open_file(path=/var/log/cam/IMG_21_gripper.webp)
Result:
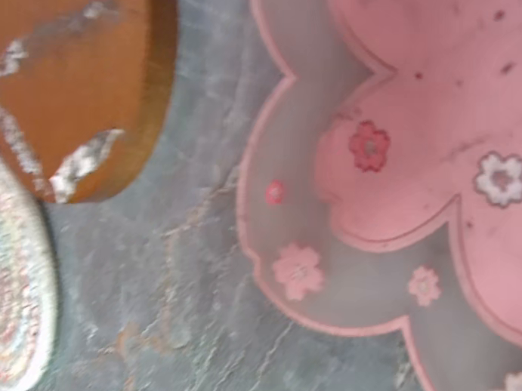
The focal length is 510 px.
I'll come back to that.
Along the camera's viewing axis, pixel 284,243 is 14.3 cm out.
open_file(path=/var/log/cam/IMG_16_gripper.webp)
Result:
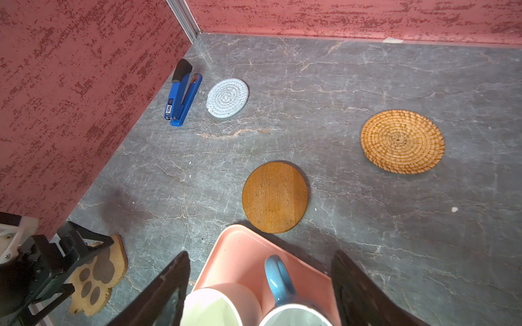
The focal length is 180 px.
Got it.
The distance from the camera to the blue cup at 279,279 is 17.9 cm.
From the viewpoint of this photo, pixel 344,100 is 34.3 cm away.
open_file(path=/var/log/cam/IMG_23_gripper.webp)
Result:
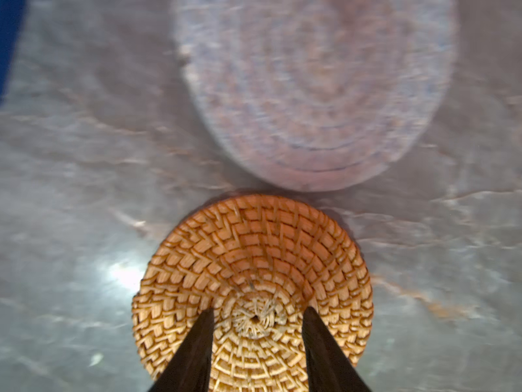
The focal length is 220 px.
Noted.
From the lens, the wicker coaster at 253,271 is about 9.3 cm away.
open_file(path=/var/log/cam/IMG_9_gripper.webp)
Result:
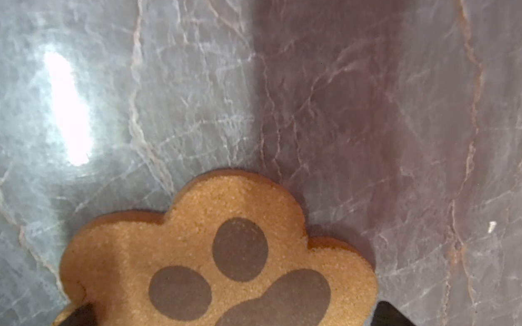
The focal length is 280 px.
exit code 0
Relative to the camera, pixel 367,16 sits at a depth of 9.4 cm.
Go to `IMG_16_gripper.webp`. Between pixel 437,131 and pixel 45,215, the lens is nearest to pixel 437,131.
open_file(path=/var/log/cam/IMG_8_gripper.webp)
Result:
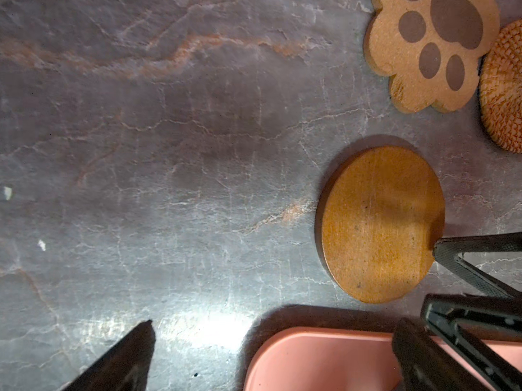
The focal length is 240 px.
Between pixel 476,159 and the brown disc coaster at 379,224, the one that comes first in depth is the brown disc coaster at 379,224.
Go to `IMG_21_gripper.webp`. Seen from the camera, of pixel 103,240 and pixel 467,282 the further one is pixel 103,240.
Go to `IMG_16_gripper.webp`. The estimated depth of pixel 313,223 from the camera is 27.5 cm.
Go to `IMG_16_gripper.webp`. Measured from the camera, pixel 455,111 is 28.2 cm away.
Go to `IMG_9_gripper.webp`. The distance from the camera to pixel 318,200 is 11.1 cm.
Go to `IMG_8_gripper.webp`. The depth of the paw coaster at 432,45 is 17.4 cm.
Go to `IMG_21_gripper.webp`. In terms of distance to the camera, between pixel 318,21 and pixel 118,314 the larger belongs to pixel 118,314.
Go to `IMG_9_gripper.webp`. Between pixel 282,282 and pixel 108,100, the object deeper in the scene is pixel 282,282.
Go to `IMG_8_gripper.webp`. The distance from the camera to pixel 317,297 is 18.0 cm.
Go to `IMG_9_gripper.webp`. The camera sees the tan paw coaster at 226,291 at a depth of 10.5 cm.
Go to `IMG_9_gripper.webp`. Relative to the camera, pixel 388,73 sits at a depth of 10.2 cm.
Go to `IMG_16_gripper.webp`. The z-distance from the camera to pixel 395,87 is 32.5 cm.
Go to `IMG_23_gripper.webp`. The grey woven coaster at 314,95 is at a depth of 8.5 cm.
